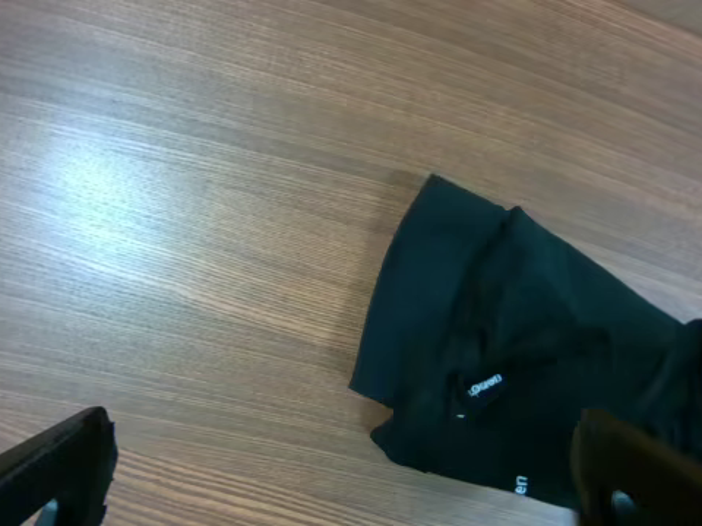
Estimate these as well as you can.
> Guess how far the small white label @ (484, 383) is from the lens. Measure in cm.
37.3
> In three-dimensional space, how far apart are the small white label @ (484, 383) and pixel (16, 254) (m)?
0.377
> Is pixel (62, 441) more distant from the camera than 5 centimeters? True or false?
true
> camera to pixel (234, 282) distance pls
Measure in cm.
38.3
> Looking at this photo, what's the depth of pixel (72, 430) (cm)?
8.1
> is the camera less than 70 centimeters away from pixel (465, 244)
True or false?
true
